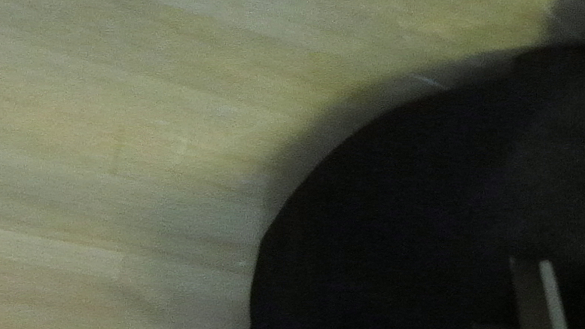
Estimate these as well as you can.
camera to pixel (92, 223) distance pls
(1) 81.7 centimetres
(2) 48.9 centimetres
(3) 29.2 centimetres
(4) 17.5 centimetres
3
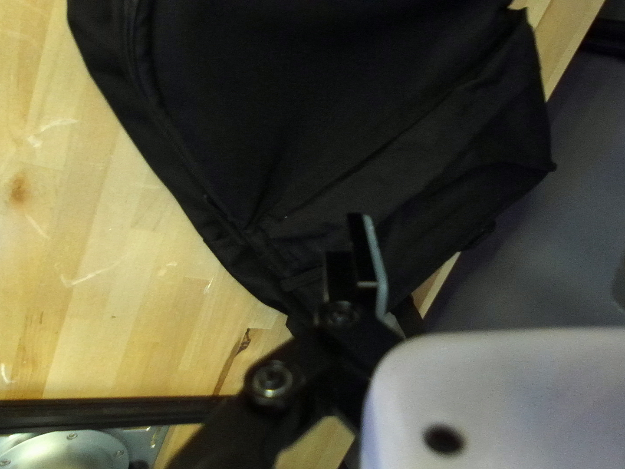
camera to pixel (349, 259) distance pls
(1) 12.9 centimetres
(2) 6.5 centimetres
1
